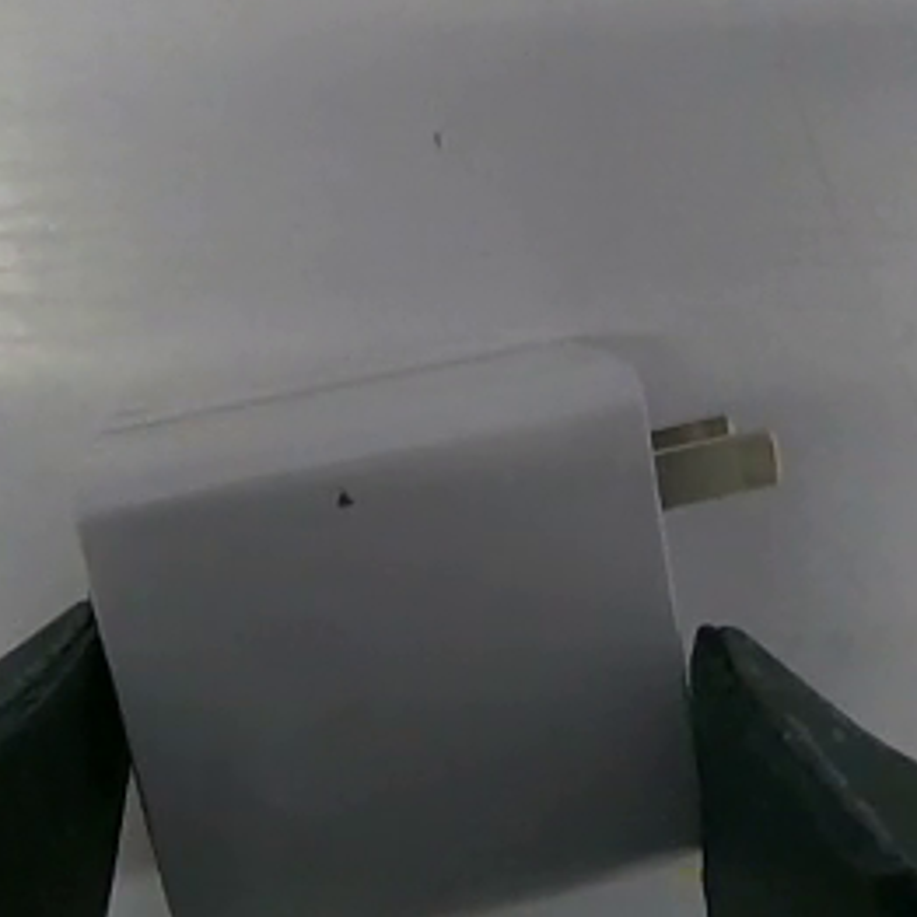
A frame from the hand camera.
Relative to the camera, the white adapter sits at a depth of 131 millimetres.
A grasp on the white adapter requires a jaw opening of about 54 millimetres.
